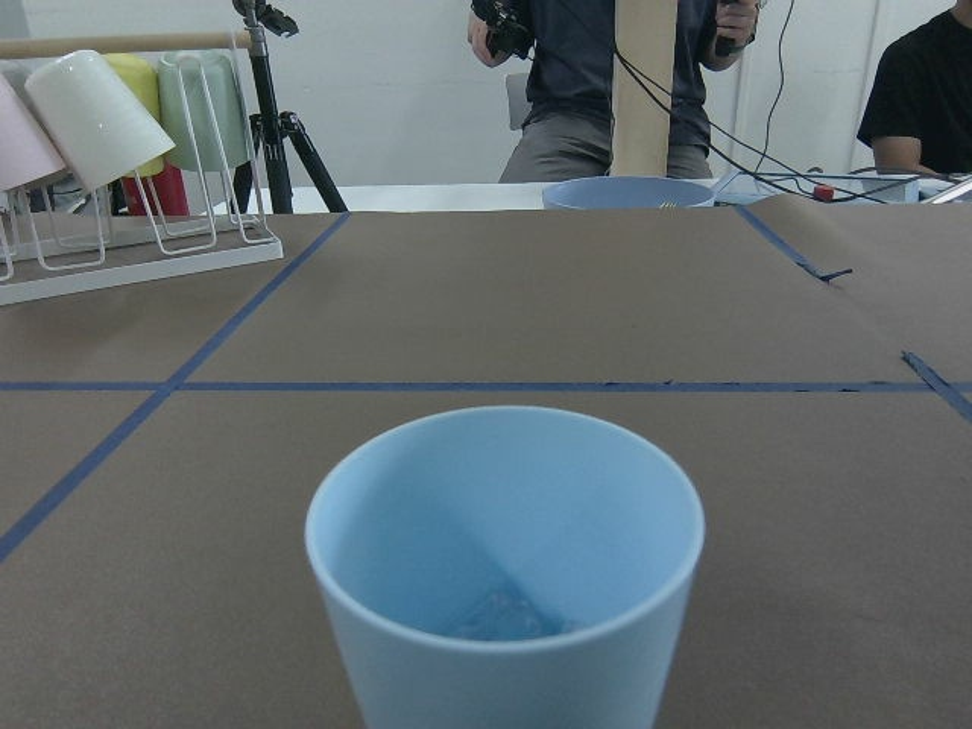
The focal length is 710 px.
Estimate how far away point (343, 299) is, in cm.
50.2
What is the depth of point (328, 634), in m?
0.223
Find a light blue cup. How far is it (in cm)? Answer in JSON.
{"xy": [504, 553], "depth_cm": 18.9}
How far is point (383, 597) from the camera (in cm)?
16.8
